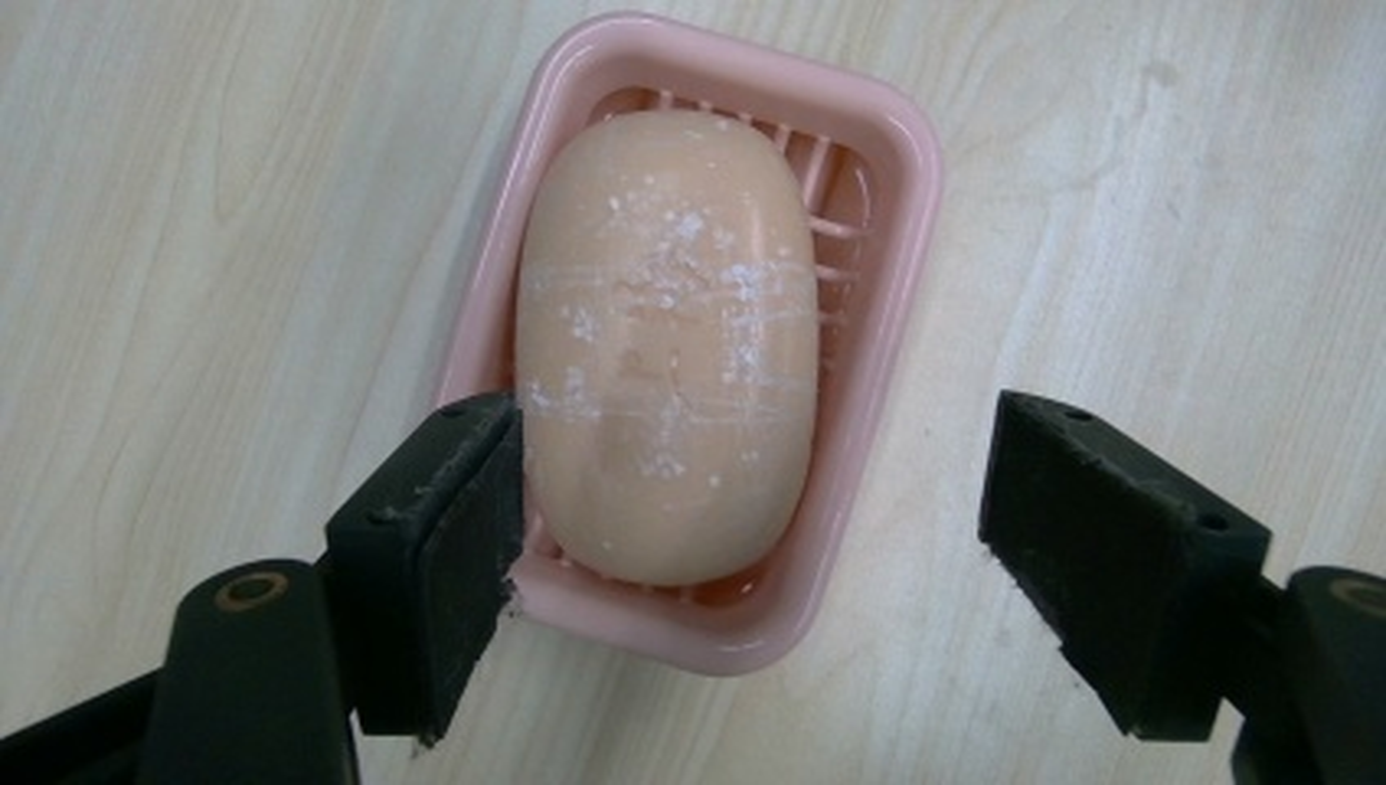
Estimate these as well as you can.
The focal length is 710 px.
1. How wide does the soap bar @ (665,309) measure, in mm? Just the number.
55
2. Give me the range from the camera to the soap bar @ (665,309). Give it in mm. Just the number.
126
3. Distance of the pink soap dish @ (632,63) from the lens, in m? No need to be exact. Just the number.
0.15
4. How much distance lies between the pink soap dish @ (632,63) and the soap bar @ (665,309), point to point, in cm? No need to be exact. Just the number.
6
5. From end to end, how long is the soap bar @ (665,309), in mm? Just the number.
89
